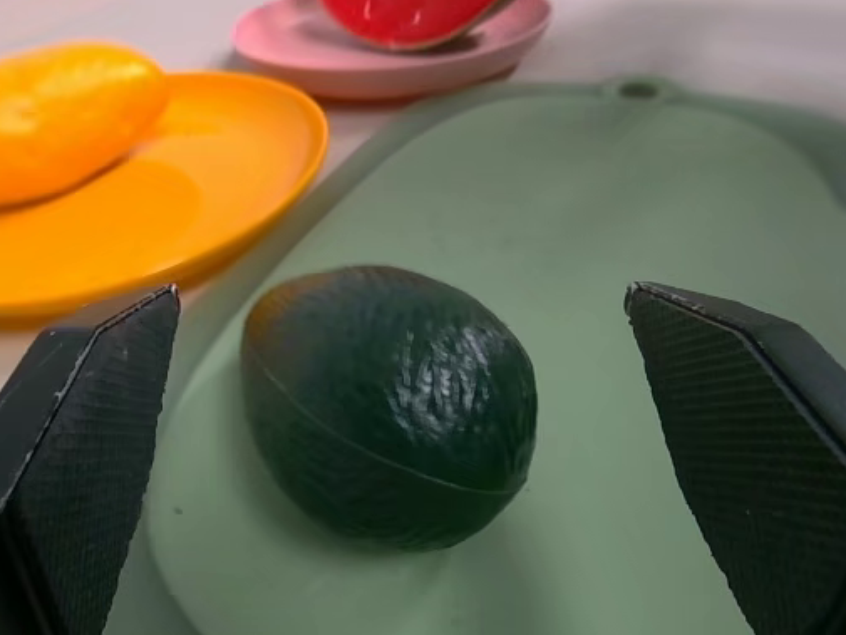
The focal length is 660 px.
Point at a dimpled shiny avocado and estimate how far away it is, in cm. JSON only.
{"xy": [389, 392], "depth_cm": 12.6}
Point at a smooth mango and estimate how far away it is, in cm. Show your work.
Pixel: (39, 119)
Edge pixels: (16, 54), (56, 193)
Apparent span = √((56 - 16)² + (193 - 54)²) = 145 px
Real span ≈ 6.1 cm
Depth = focal length × real span / apparent span = 660 × 6.1 / 145 = 27.8 cm
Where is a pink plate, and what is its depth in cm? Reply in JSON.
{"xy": [285, 37], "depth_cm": 44.0}
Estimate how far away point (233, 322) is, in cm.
21.3
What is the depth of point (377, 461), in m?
0.122
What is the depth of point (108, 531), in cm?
7.2
